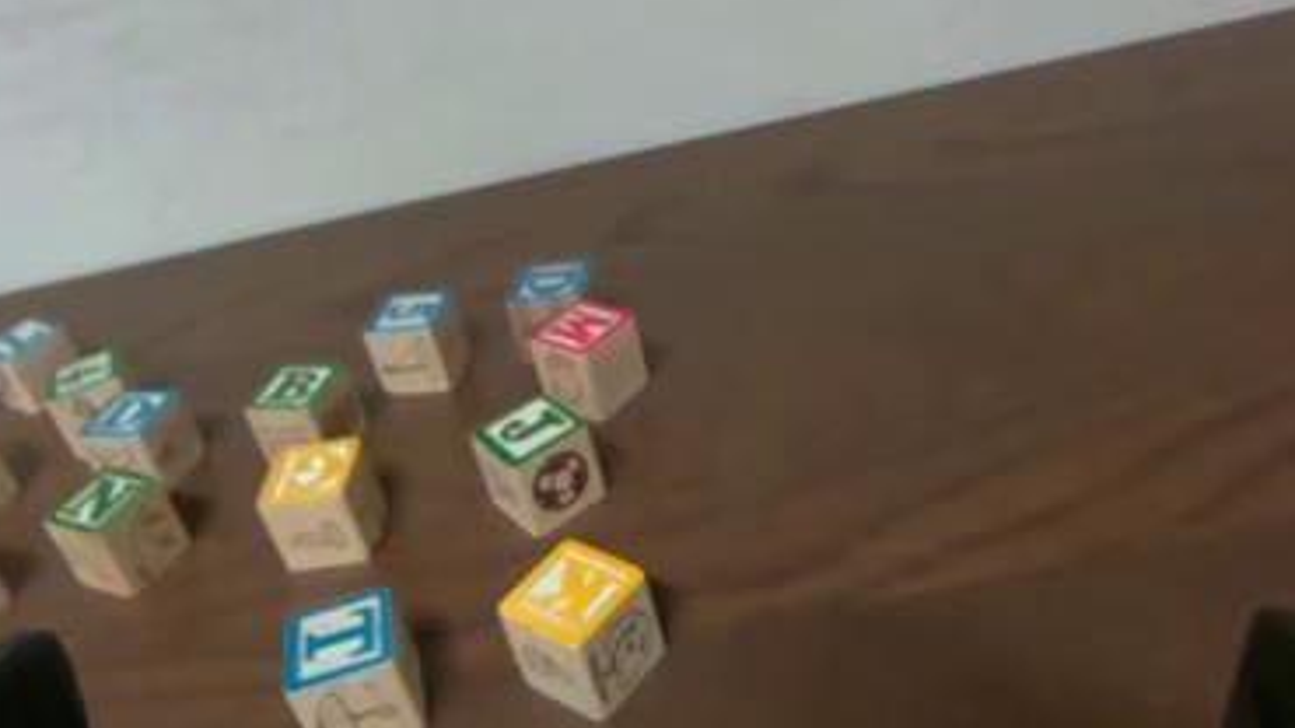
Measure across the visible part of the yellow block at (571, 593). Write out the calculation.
Actual span ~ 2.7 cm
Endpoints: (536, 628), (608, 557)
Apparent span = sqrt((608 - 536)**2 + (628 - 557)**2) = 101 px
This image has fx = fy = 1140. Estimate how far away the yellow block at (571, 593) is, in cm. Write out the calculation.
Distance = focal length * actual span / apparent span = 1140 * 2.7 / 101 = 30.5 cm
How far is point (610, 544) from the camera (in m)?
0.361
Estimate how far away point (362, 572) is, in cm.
37.4
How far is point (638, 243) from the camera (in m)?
0.534
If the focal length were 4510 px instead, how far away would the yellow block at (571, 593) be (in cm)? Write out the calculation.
Distance = focal length * actual span / apparent span = 4510 * 2.7 / 101 = 120.6 cm
